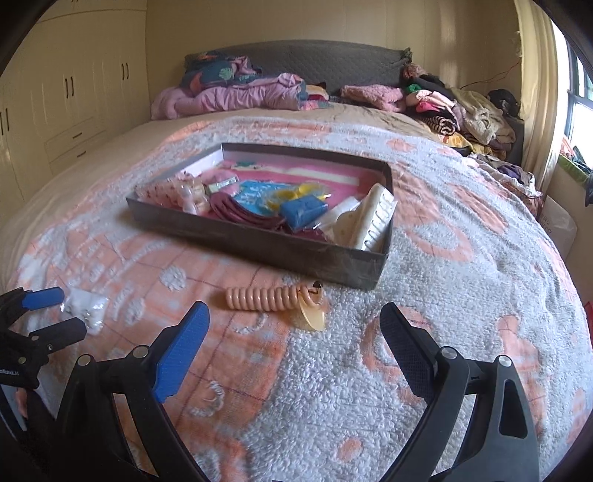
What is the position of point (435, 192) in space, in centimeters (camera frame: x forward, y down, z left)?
(31.9, -8.4, -23.3)

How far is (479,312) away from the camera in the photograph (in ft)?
0.477

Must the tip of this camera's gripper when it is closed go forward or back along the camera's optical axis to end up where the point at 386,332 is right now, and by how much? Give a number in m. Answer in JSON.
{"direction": "back", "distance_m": 0.031}

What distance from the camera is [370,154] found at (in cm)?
45.0

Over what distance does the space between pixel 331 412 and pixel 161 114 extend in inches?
71.53

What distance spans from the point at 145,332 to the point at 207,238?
0.103 m

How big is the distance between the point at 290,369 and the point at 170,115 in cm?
167.2

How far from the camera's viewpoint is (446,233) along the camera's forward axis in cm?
22.9

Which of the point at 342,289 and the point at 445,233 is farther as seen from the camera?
the point at 445,233

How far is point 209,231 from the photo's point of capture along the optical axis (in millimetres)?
195

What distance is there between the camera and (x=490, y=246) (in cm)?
21.5

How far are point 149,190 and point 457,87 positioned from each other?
2.592 m

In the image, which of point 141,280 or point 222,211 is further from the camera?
point 222,211

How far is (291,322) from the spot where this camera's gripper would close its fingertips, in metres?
0.035

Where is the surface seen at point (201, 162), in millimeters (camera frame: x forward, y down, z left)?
(348, -138, 159)

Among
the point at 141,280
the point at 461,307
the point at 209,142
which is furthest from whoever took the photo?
the point at 209,142

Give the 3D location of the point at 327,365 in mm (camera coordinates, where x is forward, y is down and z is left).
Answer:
(131, 79, -22)

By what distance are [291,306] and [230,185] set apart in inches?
6.94

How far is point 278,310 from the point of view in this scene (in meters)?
0.159

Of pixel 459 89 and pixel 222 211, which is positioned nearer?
pixel 222 211

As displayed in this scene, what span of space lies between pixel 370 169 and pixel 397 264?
0.612 ft

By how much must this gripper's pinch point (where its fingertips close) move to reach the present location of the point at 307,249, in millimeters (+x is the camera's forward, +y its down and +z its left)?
(38, -32, -9)

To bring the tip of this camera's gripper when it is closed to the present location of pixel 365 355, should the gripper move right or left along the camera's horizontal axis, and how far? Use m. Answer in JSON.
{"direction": "right", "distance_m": 0.046}

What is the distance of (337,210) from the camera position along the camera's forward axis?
22.2cm

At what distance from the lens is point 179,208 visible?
238 millimetres

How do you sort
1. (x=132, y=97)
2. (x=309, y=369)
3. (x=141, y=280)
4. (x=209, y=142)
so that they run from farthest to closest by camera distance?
(x=132, y=97) > (x=209, y=142) > (x=141, y=280) > (x=309, y=369)

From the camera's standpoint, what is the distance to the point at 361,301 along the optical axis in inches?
6.61
